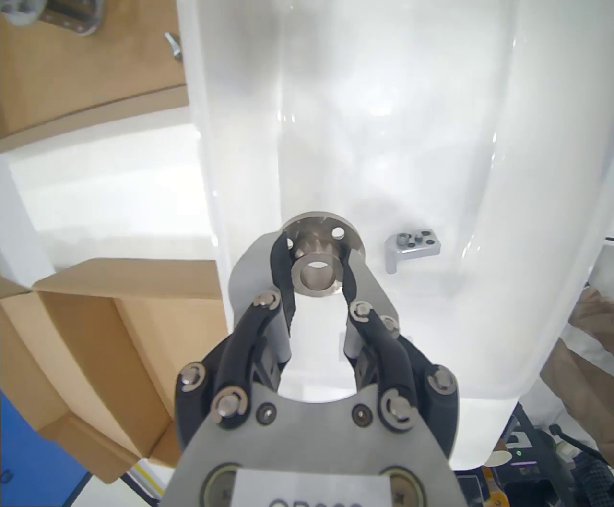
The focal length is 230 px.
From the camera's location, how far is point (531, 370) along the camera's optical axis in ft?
0.80

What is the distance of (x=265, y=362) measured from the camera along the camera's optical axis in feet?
0.28

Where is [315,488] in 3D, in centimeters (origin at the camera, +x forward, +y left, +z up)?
(4.7, -0.3, -5.1)

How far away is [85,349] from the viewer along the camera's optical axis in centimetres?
26.0

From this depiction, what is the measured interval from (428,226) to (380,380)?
166 mm

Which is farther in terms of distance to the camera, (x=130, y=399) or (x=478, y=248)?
(x=130, y=399)

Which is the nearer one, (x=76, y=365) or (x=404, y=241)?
(x=404, y=241)

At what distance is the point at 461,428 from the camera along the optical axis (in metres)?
0.30

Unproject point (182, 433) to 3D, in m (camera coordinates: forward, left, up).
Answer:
(0.062, 0.034, -0.050)

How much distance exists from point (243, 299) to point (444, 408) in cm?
8.0

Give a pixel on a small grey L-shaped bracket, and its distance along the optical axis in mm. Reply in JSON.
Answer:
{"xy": [413, 244], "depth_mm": 181}

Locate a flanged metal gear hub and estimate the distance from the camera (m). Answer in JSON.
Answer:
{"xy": [317, 250], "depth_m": 0.129}

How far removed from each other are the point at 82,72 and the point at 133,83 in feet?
0.17

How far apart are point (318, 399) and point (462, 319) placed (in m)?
0.20

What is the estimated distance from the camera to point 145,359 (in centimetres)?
31.9

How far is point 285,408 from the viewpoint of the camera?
6.2 centimetres

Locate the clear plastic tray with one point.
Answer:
(384, 119)

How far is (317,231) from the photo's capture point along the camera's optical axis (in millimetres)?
138

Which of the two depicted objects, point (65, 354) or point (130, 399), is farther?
point (130, 399)

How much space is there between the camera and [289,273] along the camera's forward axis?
0.402 feet
